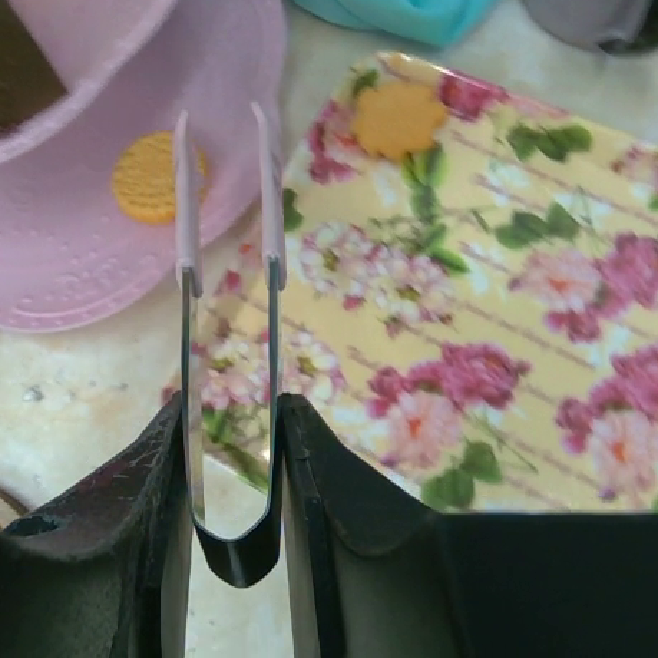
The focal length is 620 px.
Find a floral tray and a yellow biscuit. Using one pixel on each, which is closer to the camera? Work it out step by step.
Floral tray: pixel (558, 349), depth ≈ 26.3 cm
Yellow biscuit: pixel (397, 121), depth ≈ 29.0 cm
Depths: 26.3 < 29.0
Answer: floral tray
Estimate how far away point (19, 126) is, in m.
0.207
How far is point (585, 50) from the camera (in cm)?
30.7
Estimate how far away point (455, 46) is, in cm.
31.6
